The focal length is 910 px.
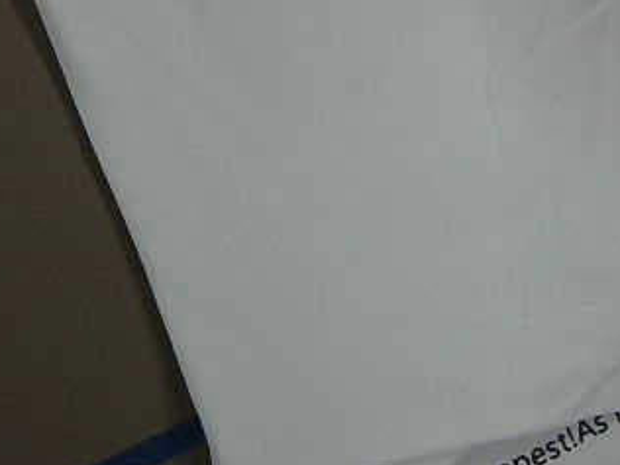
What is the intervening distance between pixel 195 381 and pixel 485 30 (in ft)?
0.60

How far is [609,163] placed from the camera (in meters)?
0.37

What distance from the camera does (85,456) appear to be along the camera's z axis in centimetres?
32.6

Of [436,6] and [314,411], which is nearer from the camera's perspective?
[314,411]

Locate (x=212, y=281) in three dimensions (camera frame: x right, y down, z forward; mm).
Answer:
(-36, 18, 339)

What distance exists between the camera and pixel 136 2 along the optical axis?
347 mm

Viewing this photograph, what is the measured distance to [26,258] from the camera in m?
0.33

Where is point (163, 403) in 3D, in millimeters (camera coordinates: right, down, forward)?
(-53, 61, 332)

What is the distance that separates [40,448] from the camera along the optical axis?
0.32 metres

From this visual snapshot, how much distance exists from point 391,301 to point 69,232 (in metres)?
0.12

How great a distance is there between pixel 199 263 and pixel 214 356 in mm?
34

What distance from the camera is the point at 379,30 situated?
364 millimetres

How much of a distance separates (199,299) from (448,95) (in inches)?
5.06

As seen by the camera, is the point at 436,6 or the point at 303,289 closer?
the point at 303,289

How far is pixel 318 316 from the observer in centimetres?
34.4

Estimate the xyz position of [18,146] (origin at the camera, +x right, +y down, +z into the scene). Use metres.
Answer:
(-0.108, -0.032, 0.333)

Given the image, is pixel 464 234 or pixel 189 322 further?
pixel 464 234

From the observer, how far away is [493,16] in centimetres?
37.4

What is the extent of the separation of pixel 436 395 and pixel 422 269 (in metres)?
0.05

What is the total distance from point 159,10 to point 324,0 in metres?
0.07

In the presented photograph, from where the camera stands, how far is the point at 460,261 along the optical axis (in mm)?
356
